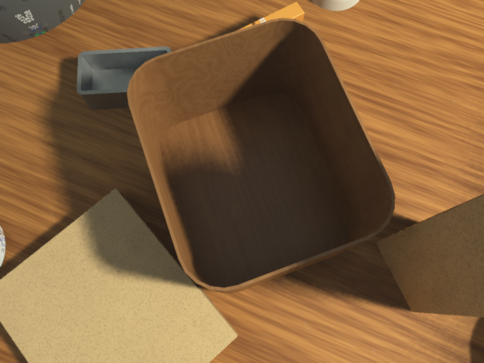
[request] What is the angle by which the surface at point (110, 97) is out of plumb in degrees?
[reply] 1
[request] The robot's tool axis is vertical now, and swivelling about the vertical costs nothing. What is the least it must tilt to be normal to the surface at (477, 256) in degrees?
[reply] 90
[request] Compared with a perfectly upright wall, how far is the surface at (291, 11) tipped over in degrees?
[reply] 90
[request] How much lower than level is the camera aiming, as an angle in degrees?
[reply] 74
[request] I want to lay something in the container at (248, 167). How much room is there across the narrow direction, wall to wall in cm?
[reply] 15.0
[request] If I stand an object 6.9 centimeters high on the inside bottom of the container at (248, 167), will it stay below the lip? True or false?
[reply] true
